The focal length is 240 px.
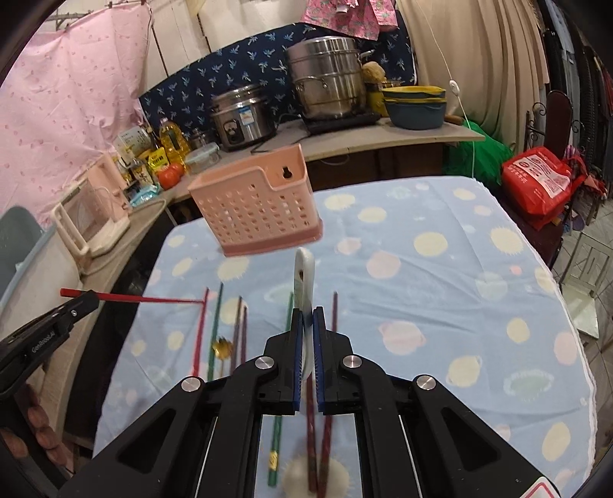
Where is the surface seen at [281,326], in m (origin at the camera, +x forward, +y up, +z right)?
(0.287, -0.086, -0.034)

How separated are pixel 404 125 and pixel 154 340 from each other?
35.94 inches

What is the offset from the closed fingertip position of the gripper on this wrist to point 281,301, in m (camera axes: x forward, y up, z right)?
(0.185, -0.023, -0.037)

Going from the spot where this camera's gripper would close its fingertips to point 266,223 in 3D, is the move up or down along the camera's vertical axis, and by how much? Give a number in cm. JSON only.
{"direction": "up", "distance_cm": 9.0}

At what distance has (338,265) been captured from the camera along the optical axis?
33.7 cm

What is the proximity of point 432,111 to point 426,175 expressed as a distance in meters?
0.274

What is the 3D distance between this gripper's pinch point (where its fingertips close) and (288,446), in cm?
15.5

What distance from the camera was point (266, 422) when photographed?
0.653ft

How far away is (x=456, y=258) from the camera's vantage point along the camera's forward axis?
28.5 cm

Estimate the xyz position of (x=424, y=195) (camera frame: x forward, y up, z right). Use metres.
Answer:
(0.415, 0.122, 0.228)

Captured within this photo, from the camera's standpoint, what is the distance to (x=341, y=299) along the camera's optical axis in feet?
0.960

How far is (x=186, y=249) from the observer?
49.3 cm

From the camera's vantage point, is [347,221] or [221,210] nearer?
[221,210]

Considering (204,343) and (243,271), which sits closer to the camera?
(204,343)

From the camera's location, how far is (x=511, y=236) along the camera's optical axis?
0.280 metres

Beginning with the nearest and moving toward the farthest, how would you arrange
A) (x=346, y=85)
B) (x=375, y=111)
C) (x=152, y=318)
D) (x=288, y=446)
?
(x=288, y=446)
(x=152, y=318)
(x=346, y=85)
(x=375, y=111)

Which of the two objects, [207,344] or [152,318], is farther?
[152,318]

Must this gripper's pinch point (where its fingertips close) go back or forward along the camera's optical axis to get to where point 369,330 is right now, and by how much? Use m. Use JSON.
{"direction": "forward", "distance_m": 0.122}

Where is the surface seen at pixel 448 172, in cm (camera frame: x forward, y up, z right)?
(79.2, 34.0, 56.3)

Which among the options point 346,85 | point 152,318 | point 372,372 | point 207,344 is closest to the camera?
point 372,372

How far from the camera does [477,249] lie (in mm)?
284

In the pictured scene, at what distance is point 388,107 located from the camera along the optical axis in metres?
0.680

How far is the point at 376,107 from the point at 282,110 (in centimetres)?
50.0

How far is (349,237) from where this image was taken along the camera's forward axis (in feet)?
1.234

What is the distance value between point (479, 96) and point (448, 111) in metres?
0.246

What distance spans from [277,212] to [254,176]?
0.225 ft

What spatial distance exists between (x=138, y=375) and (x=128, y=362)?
0.148ft
